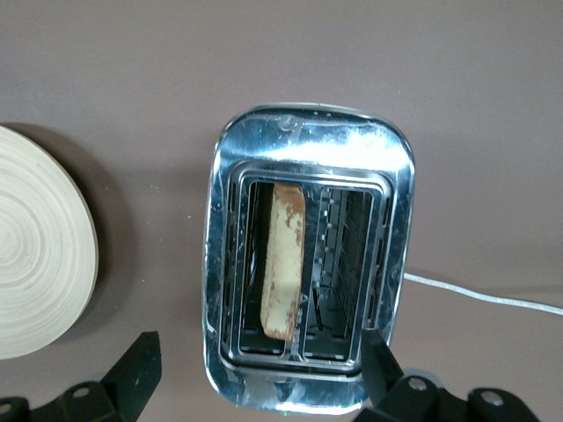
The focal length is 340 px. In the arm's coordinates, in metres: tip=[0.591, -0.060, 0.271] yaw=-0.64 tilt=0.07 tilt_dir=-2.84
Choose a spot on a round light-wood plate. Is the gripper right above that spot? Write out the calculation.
Round light-wood plate: at (47, 233)
Spot straight below the gripper: (269, 291)
Gap right in the image ≈ -0.294 m
Gap up in the image ≈ -0.008 m, after correcting for the viewing angle (in raw pixels, the point is above the landing spot)
Image right, in the arm's axes = (cos(yaw), sin(yaw)) = (cos(-0.64), sin(-0.64)) = (0.802, -0.597)
Image up, in the arm's axes = (-sin(yaw), cos(yaw)) = (0.597, 0.802)
Move = gap right × image right + gap up × image up = -0.294 × (0.802, -0.597) + (-0.008) × (0.597, 0.802) = (-0.241, 0.169) m
Goal = tip + move = (0.591, -0.060) + (-0.241, 0.169) = (0.350, 0.109) m
Length of the move = √((-0.241)² + 0.169²) = 0.294 m
Lined up (within 0.02 m)? 0.294 ≥ 0.02, so no
